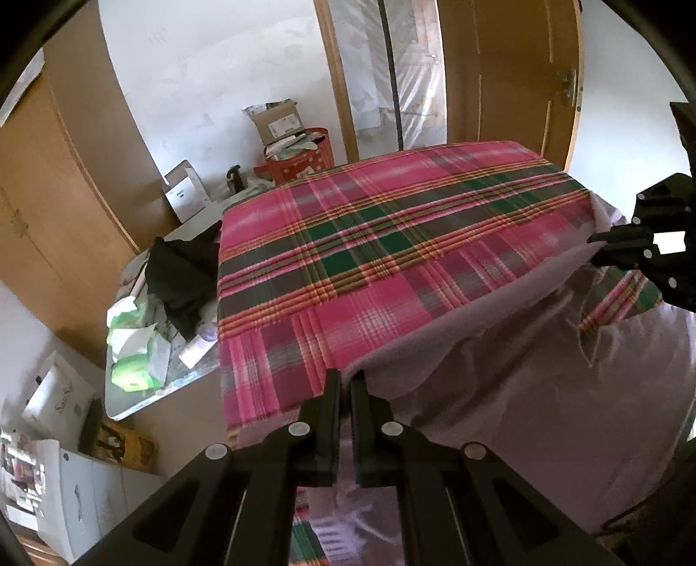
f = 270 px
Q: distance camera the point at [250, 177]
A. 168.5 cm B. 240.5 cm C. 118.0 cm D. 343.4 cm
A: C. 118.0 cm
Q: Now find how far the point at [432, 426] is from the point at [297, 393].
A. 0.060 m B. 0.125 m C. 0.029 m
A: B. 0.125 m
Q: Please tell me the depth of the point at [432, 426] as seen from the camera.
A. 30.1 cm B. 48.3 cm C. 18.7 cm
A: C. 18.7 cm
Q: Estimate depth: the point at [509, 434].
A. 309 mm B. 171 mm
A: B. 171 mm
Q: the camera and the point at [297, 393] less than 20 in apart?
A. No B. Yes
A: B. Yes
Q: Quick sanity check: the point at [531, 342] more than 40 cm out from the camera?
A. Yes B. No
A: B. No
